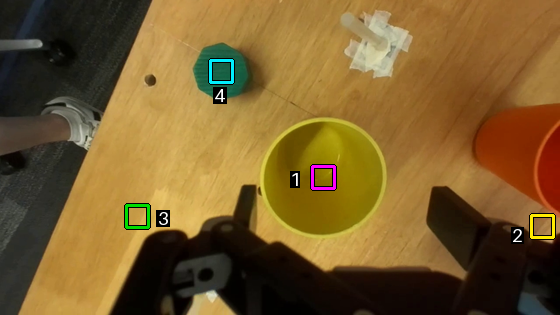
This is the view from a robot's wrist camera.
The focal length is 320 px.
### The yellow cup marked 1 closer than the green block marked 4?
No.

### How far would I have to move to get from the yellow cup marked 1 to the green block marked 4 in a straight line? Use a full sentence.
Taking depth into account, the yellow cup marked 1 and the green block marked 4 are 124 mm apart.

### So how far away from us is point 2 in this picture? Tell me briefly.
Measured from the camera, point 2 is 294 mm away.

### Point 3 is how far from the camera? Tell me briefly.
The depth at point 3 is 294 mm.

